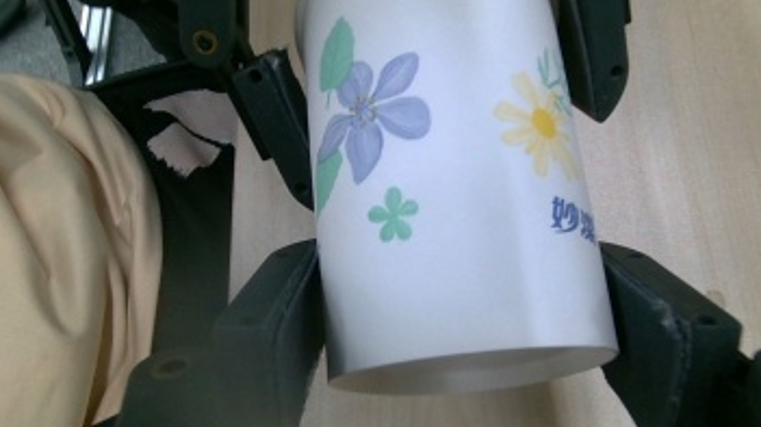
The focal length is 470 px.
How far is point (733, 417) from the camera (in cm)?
6.2
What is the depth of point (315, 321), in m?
0.078
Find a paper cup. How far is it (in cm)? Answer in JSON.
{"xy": [467, 304], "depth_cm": 6.0}
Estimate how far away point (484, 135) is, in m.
0.066
